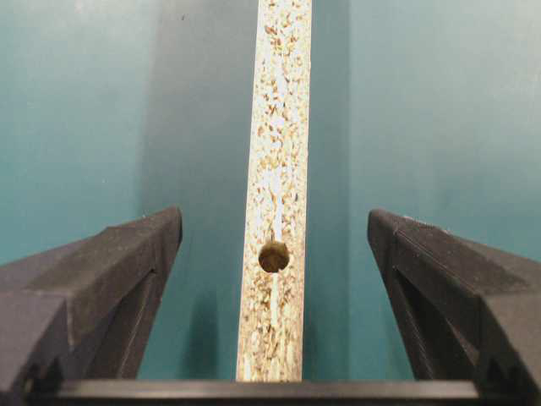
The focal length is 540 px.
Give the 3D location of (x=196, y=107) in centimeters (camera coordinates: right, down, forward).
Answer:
(-2.4, -3.3, 19.2)

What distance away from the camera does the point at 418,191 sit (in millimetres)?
185

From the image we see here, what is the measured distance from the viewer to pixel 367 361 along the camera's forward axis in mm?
171

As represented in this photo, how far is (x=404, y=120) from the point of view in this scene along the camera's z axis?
0.629 ft

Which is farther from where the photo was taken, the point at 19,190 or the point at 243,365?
the point at 19,190

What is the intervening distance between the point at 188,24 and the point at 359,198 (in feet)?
0.296

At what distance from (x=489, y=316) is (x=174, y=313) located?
0.375 ft

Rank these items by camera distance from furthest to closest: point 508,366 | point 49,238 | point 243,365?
point 49,238 > point 243,365 > point 508,366

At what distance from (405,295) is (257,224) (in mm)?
40

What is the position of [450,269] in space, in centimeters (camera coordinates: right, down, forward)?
(3.5, 1.3, 9.9)

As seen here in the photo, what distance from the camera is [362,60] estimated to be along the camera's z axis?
0.647 ft

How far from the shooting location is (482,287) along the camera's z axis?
88 millimetres

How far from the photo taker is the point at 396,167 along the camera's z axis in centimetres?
18.7

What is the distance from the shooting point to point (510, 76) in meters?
0.197

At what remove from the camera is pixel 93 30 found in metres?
0.199

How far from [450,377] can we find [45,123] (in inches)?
6.04

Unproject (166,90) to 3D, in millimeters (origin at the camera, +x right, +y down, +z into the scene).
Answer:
(-35, -39, 193)

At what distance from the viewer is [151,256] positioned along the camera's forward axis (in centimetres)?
12.5

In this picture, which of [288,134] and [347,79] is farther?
[347,79]

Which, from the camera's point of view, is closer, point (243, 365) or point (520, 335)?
point (520, 335)

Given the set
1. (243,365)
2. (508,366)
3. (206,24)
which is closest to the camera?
(508,366)

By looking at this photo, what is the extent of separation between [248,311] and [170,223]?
0.033 m
